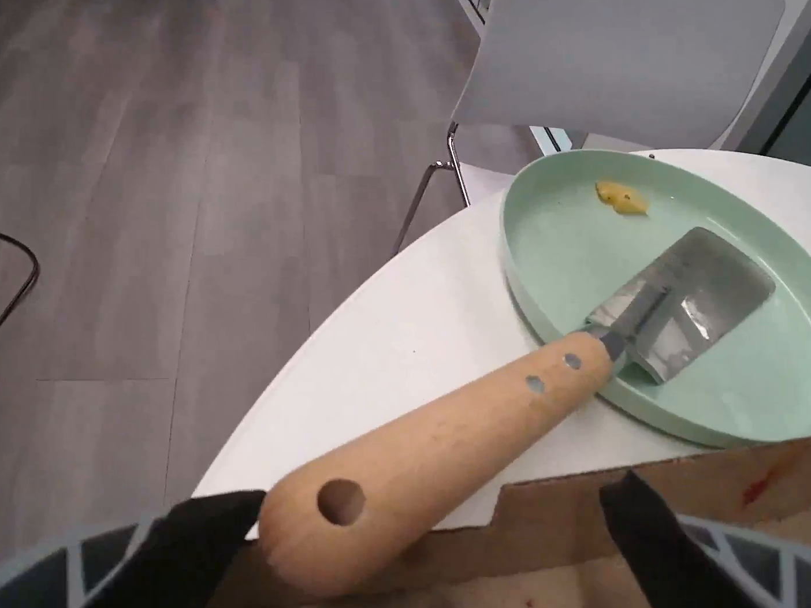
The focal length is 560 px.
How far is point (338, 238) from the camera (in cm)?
139.1
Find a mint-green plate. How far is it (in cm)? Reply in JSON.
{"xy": [788, 374], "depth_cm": 24.6}
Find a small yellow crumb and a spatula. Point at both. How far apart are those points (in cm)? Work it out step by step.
Small yellow crumb: at (624, 199), depth ~ 29.8 cm
Spatula: at (357, 505), depth ~ 11.0 cm
Difference across the image ~ 16.6 cm
Depth difference = 29.8 - 11.0 = 18.8 cm
Distance = sqrt(difference across the image**2 + depth difference**2) = sqrt(16.6**2 + 18.8**2) = 25.1 cm
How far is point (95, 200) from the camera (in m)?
1.297
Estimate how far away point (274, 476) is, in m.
0.169
